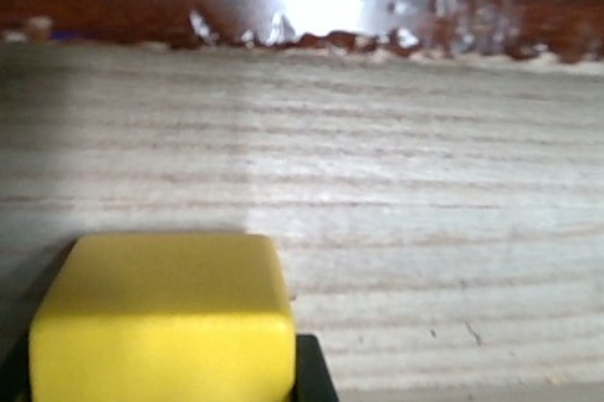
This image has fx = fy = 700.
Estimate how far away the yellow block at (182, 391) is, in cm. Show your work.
Actual span ≈ 4.7 cm
Opposite edges: (33, 391), (289, 391)
Apparent span = 289 - 33 = 256 px
Distance from the camera = focal length · actual span / apparent span = 700 · 4.7 / 256 = 12.9 cm
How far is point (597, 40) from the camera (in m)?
0.104
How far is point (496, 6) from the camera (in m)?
0.101
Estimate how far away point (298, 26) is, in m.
0.097
